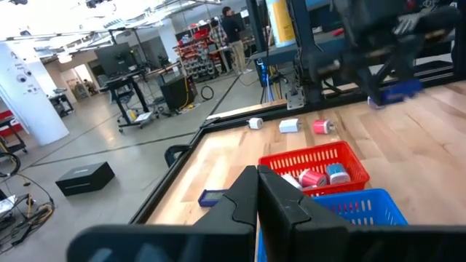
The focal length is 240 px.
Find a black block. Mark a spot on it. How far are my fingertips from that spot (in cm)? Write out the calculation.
Where the fingertips would meet: at (257, 174), depth ≈ 11.0 cm
Black block: at (86, 178), depth ≈ 254.9 cm
Forward = object depth − fingertip depth = 254.9 − 11.0 = 243.9 cm
Right of the fingertips ≈ -163.3 cm
Down from the fingertips ≈ 47.7 cm
Total distance = √(forward² + right² + down²) = √(243.9² + (-163.3)² + 47.7²) = 297.4 cm
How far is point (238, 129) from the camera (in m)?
0.739
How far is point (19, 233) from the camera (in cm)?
219.2
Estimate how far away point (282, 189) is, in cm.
7.9
